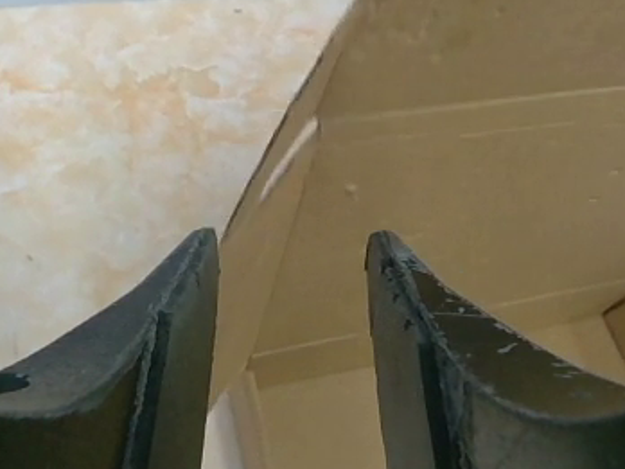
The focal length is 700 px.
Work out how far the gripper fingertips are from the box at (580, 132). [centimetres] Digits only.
14.2

